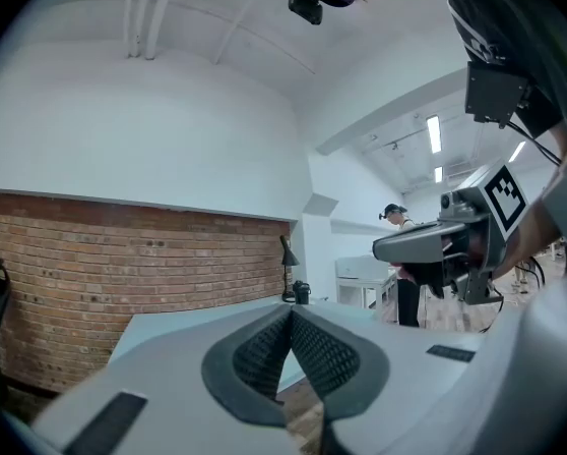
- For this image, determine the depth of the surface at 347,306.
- 35.7 inches
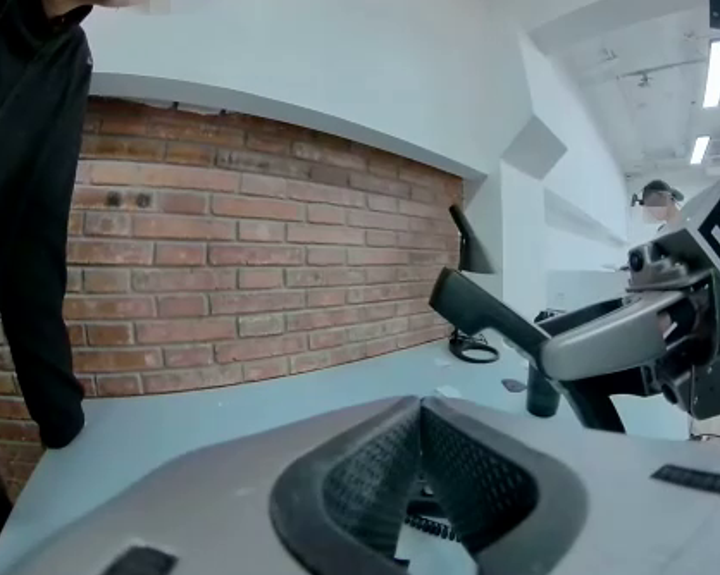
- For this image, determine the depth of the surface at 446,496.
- 3.3 inches
